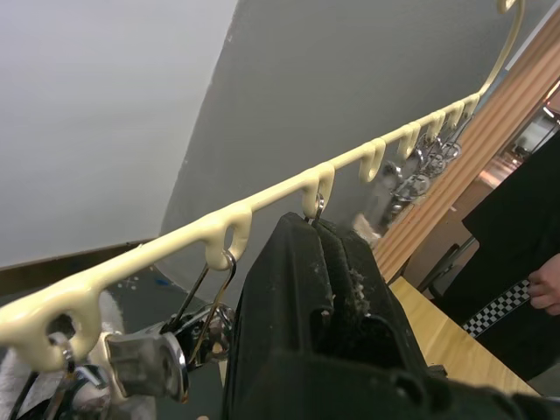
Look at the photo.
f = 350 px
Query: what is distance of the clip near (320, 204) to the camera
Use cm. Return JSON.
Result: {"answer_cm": 10.5}
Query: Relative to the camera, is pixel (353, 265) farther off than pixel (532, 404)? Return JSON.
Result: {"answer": true}
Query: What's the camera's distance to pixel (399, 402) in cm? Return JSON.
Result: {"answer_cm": 4.8}
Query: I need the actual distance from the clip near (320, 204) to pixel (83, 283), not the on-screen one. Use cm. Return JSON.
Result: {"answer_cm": 6.6}
